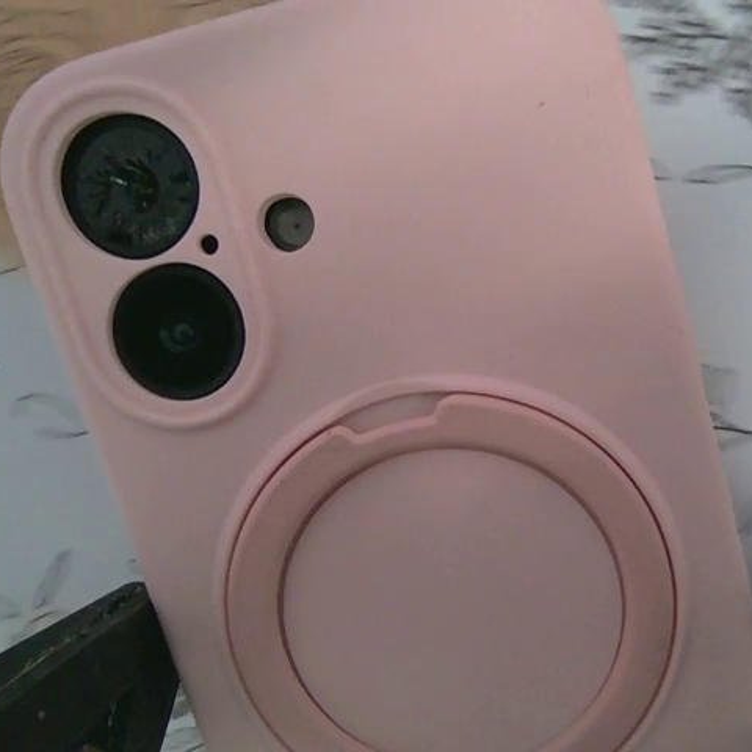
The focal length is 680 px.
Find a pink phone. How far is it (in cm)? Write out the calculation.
Position in the image: (331, 188)
Edge pixels: (111, 475), (691, 337)
Apparent size = sqrt((691 - 111)**2 + (475 - 337)**2) = 596 px
True size ~ 7.0 cm
Distance from the camera = focal length * true size / apparent size = 680 * 7.0 / 596 = 8.0 cm
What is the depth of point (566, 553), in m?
0.079
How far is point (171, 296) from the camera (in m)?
0.077
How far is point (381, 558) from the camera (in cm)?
8.0
